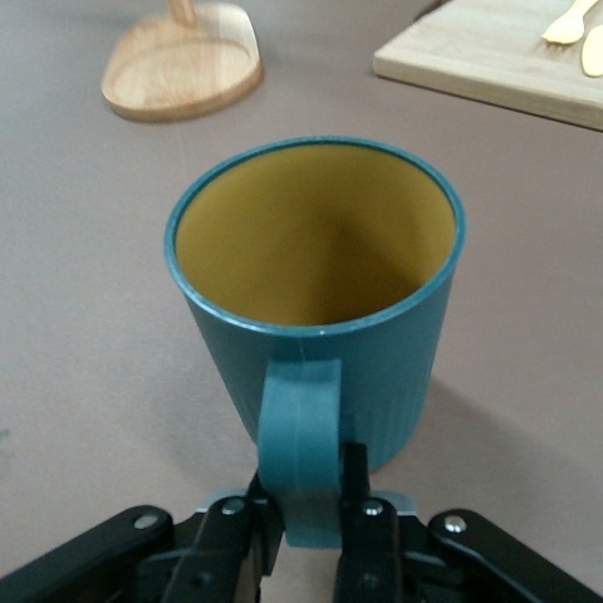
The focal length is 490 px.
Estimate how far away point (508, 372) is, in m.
0.214
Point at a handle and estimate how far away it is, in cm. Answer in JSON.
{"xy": [302, 426], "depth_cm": 10.6}
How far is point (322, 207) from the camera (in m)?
0.161
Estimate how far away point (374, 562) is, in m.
0.091
